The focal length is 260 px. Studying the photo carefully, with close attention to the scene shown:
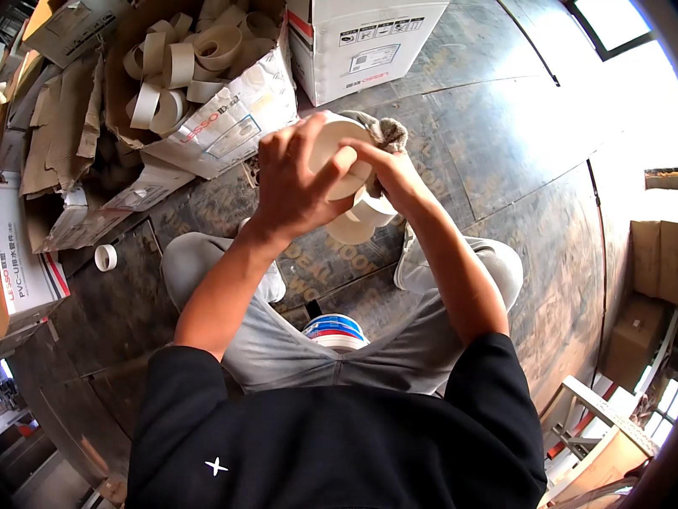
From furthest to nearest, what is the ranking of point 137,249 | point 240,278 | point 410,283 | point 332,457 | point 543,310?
1. point 543,310
2. point 137,249
3. point 410,283
4. point 240,278
5. point 332,457

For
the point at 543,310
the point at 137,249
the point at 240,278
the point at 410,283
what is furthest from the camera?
the point at 543,310

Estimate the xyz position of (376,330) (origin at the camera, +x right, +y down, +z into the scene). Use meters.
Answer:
(0.131, 0.259, 0.862)

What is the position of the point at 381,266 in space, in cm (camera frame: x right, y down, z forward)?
(13.6, 3.7, 83.1)

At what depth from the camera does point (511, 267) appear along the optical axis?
0.353m

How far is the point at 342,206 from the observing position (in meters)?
0.338

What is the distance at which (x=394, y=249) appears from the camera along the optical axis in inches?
32.62

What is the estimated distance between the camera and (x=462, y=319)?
329 mm

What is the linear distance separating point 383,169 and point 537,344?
3.919ft

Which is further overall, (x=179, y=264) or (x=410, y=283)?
(x=410, y=283)

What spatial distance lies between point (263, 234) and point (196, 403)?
8.74 inches

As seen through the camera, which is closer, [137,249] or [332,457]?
[332,457]

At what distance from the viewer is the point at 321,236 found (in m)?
0.807

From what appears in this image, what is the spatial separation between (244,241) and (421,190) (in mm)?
229

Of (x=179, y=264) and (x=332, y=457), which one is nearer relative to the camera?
(x=332, y=457)

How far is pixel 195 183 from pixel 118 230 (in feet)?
1.361

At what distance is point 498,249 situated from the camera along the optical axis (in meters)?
0.372

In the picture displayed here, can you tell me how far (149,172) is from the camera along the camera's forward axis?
0.497 metres

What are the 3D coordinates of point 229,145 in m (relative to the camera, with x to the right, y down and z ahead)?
(-0.277, -0.281, 0.585)

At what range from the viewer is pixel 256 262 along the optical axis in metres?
0.308

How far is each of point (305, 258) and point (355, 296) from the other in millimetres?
204

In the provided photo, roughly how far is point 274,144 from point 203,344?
269mm

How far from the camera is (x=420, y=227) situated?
331 millimetres
